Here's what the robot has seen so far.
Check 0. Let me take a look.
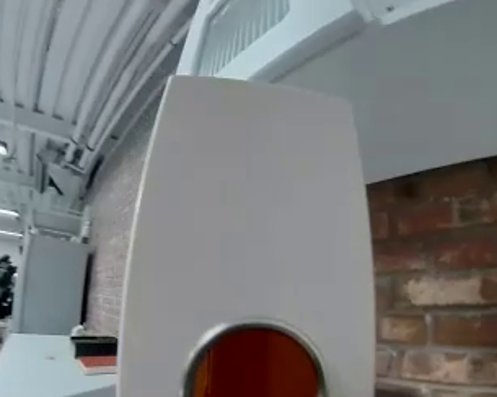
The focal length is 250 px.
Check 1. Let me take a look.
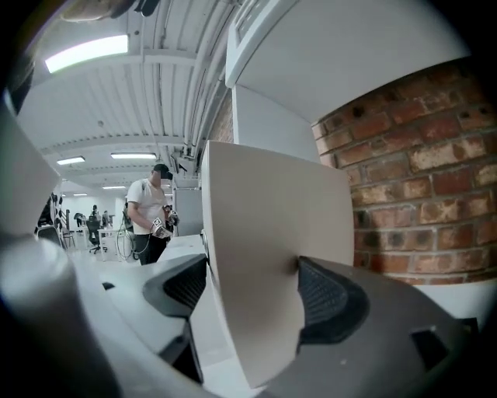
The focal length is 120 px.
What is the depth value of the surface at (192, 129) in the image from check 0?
Looks like 0.08 m.

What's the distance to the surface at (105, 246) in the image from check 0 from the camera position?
1.74 m from the camera.

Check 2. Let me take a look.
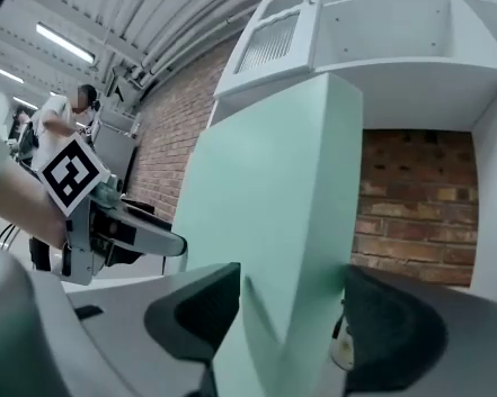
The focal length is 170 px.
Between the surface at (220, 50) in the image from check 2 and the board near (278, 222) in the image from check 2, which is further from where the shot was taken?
I'd go with the surface at (220, 50) in the image from check 2.

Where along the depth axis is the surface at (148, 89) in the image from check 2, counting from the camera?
Somewhere near 2.61 m.

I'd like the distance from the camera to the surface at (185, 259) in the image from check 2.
It's about 0.19 m away.

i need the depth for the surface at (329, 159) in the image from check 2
That's 0.08 m.

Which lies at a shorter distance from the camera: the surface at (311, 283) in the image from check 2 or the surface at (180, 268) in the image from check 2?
The surface at (311, 283) in the image from check 2, it seems.

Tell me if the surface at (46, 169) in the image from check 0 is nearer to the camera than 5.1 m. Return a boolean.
True

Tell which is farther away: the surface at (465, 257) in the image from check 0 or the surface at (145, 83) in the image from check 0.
The surface at (145, 83) in the image from check 0 is further.

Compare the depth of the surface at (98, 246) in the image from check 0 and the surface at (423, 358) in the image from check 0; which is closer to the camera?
The surface at (423, 358) in the image from check 0, by the look of it.

